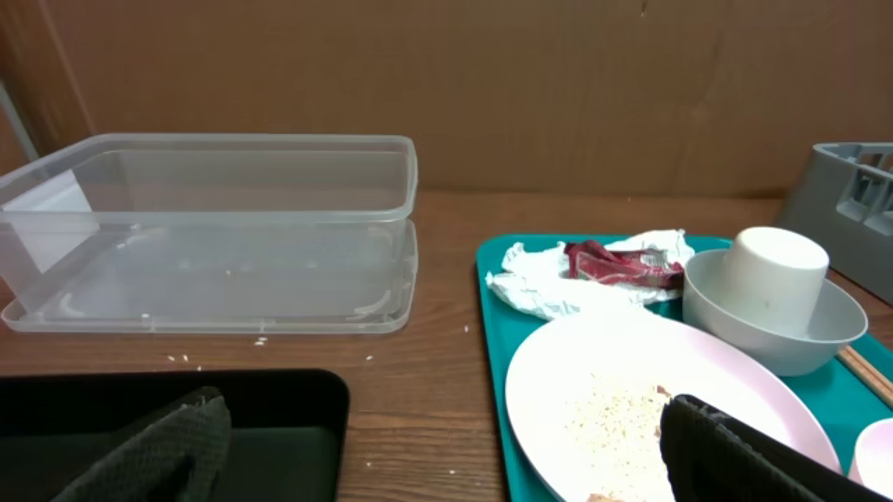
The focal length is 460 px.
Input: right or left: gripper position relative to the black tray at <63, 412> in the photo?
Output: right
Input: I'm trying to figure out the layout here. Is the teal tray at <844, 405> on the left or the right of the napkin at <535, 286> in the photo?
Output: right
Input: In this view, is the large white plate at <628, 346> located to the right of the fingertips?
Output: yes
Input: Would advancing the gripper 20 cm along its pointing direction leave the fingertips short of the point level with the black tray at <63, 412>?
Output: no
